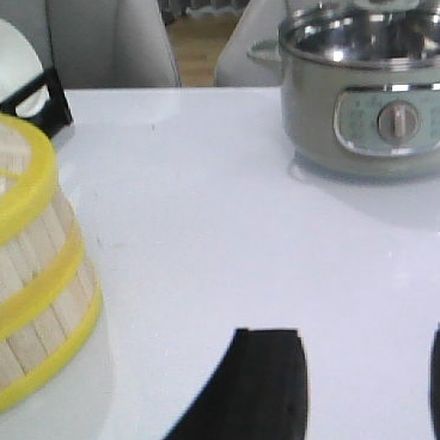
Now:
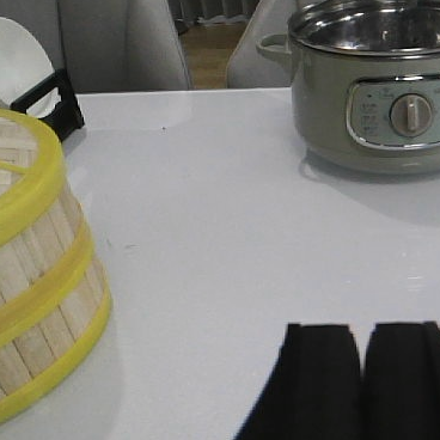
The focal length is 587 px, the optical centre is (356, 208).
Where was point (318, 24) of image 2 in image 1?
[307, 31]
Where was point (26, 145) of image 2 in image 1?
[20, 151]
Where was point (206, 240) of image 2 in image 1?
[195, 241]
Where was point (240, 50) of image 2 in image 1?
[230, 50]
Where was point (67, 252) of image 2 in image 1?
[60, 254]
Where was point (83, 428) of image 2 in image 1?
[74, 426]
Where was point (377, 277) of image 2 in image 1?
[362, 280]
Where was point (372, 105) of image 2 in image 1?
[360, 113]
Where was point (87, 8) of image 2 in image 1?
[77, 5]
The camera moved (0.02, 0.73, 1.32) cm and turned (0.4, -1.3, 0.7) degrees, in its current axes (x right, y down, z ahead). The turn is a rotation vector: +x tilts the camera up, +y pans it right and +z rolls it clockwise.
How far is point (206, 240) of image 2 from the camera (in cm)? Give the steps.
In image 1: (195, 241)
Lens distortion: small
With the camera's turn undone = (195, 241) rotated by (-0.4, 1.3, -0.7) degrees = (210, 247)
Shift in y = 247 - 240 = 7 px, too small to triangulate
Estimated depth ≈ 54.4 cm
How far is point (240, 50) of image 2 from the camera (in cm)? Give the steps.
In image 1: (230, 50)
Lens distortion: small
With the camera's turn undone = (230, 50) rotated by (-0.4, 1.3, -0.7) degrees = (242, 57)
Shift in y = 57 - 50 = 7 px, too small to triangulate
Estimated depth ≈ 92.5 cm
